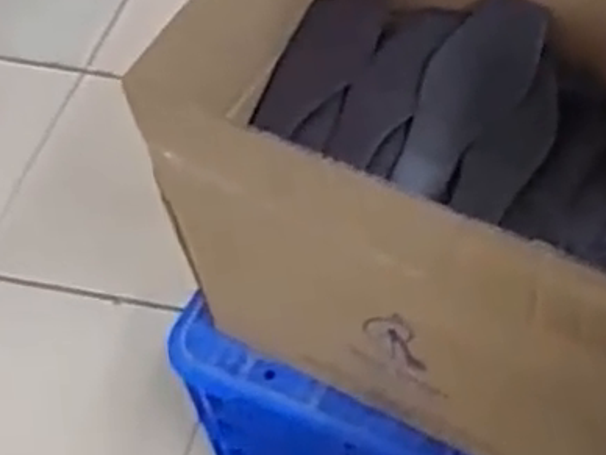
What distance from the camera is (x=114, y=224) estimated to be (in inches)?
61.29

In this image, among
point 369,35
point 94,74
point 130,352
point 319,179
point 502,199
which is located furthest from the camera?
point 94,74

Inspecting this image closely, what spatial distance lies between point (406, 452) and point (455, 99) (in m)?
0.353

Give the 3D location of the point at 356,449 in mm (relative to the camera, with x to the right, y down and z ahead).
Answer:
(56, 218, 973)

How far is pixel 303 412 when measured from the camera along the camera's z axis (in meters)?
0.966

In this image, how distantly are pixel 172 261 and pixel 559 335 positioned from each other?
909 millimetres

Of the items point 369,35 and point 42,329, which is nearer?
point 369,35

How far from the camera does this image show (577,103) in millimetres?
781

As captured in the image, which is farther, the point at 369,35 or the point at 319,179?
the point at 369,35

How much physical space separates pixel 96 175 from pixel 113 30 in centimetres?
25.2

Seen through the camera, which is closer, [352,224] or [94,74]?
[352,224]

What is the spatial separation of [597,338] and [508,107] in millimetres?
235

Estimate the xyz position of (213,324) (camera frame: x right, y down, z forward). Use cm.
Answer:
(-8.6, 9.7, 101.5)

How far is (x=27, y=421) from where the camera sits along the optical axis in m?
1.421

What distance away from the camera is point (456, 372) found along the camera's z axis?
0.790 metres

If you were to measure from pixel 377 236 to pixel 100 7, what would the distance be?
47.11 inches

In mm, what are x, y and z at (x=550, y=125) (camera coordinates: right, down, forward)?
(206, -84, 785)

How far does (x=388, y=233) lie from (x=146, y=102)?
21.3 cm

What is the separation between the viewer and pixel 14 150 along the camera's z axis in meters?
1.661

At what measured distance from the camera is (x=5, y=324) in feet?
4.838

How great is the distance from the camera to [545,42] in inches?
30.50

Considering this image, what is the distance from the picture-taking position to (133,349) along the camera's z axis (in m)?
1.405

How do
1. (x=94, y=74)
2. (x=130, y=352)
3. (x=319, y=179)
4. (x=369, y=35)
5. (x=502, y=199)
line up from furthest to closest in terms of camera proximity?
(x=94, y=74) → (x=130, y=352) → (x=369, y=35) → (x=502, y=199) → (x=319, y=179)
